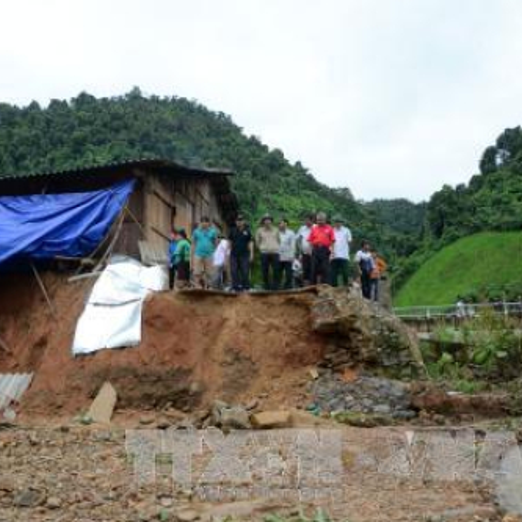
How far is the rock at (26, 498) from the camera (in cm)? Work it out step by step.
Opposite edges: (12, 498), (44, 498)
Physical span ≈ 26.3 cm
Span in pixels = 44 - 12 = 32 px
Focal length ≈ 710 px
Distance = focal length × physical span / span in pixels = 710 × 26.3 / 32 = 583.5 cm
